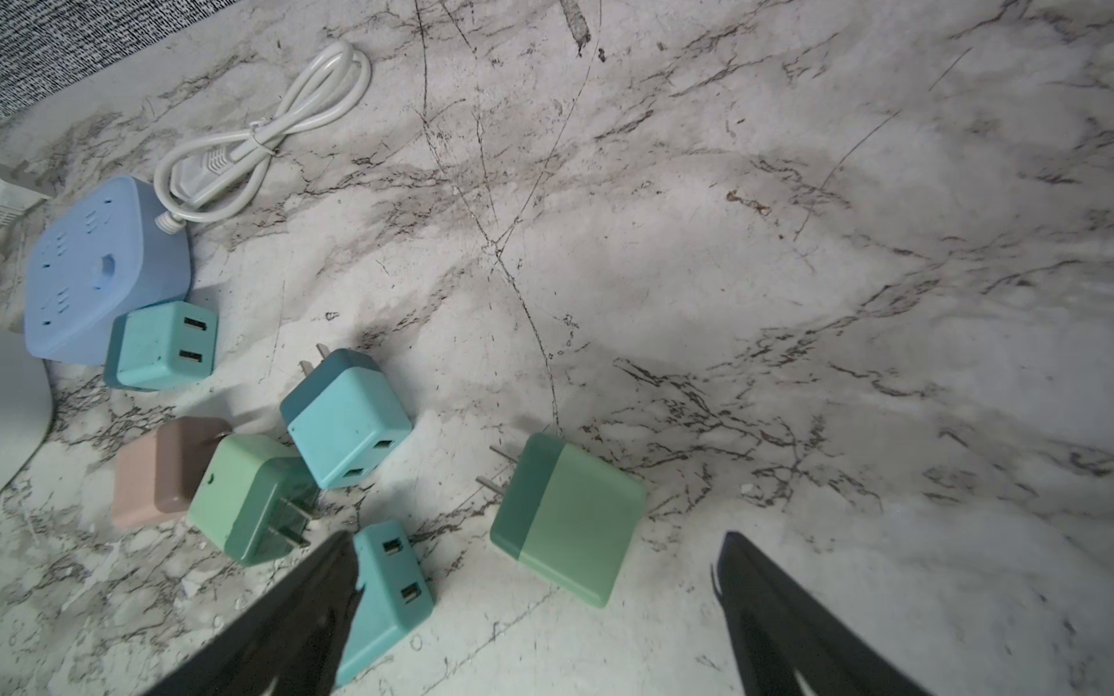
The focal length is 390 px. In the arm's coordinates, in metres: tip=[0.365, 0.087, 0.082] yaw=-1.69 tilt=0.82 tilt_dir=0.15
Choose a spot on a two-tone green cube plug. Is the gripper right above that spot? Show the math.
Two-tone green cube plug: at (569, 521)
Spot straight below the gripper: (570, 530)
Gap right in the picture ~ 0.000 m
Gap up in the picture ~ 0.003 m
Picture right, in the arm's axes = (cos(yaw), sin(yaw)) = (cos(-1.69), sin(-1.69)) = (-0.119, -0.993)
Picture up, in the arm's axes = (-sin(yaw), cos(yaw)) = (0.993, -0.119)
Move = gap right * picture right + gap up * picture up = 0.000 * (-0.119, -0.993) + 0.003 * (0.993, -0.119) = (0.003, 0.000) m
Target = tip + move = (0.365, 0.087) + (0.003, 0.000) = (0.368, 0.087) m
Distance to move = sqrt(0.003**2 + 0.000**2) = 0.003 m
Lined up (within 0.02 m)? 0.003 < 0.02, so yes
